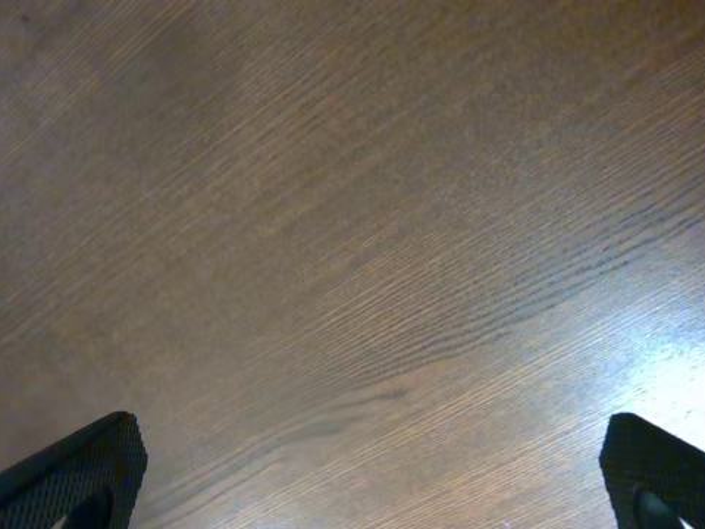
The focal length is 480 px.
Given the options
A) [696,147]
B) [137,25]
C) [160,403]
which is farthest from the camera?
[160,403]

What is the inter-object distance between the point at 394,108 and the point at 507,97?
0.216 feet

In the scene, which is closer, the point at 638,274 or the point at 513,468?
the point at 638,274

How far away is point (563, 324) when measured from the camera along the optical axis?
0.29 m

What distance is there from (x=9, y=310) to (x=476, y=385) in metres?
0.33

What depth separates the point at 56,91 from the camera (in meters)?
0.31

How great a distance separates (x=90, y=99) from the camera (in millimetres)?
312

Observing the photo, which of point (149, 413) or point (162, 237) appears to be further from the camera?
point (149, 413)

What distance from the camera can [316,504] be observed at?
33.5cm

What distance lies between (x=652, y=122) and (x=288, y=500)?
0.34 meters

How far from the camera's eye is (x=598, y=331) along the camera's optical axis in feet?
0.94

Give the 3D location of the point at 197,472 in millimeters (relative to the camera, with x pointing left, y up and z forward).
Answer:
(111, -149, 345)

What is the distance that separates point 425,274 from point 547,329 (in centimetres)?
8.3

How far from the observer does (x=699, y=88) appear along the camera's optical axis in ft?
0.84

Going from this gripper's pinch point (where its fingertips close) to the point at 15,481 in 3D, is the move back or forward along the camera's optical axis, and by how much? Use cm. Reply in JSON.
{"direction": "back", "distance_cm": 2.8}

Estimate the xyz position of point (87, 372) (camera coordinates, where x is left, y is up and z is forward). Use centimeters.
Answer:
(18.9, -7.7, 34.6)

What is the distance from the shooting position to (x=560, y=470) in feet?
0.99

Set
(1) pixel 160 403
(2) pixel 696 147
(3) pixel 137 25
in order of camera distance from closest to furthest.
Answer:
(2) pixel 696 147, (3) pixel 137 25, (1) pixel 160 403

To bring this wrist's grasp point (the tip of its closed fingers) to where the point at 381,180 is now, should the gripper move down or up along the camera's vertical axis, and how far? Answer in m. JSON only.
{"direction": "up", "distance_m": 0.086}

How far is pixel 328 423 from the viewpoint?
32.3cm

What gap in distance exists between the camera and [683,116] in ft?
0.85

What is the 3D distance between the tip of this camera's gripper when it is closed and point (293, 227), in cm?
22.2

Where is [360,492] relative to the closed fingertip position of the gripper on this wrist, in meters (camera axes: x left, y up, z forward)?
(-0.003, -0.123, 0.233)

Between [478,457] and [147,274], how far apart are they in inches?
9.92

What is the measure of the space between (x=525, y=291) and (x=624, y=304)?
0.195 ft

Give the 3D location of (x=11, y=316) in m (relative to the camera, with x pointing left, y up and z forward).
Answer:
(0.244, -0.037, 0.348)

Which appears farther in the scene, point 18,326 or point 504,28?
point 18,326
